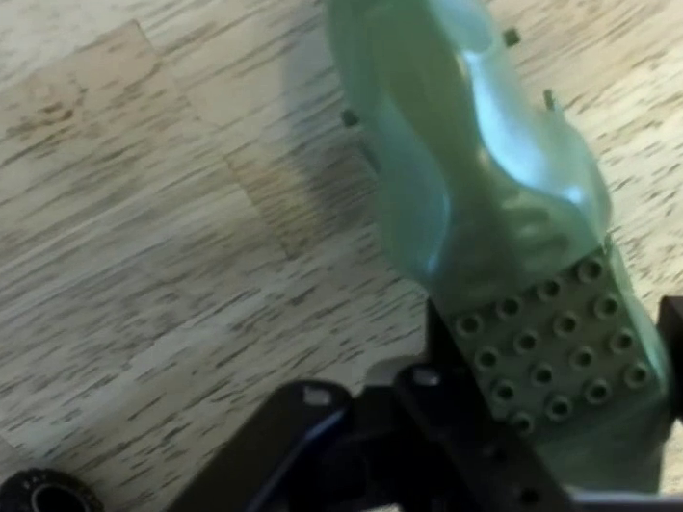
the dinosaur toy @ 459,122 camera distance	4.7 inches
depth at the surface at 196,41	6.3 inches
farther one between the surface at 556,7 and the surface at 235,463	the surface at 556,7
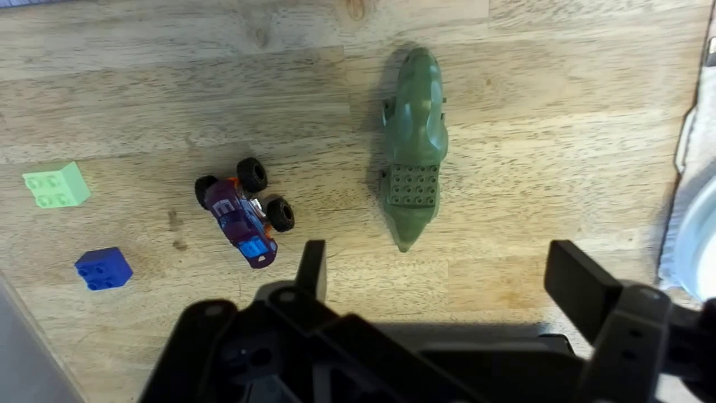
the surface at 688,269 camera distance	12.6 inches
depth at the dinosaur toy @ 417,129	10.0 inches
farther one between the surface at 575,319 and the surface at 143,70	the surface at 143,70
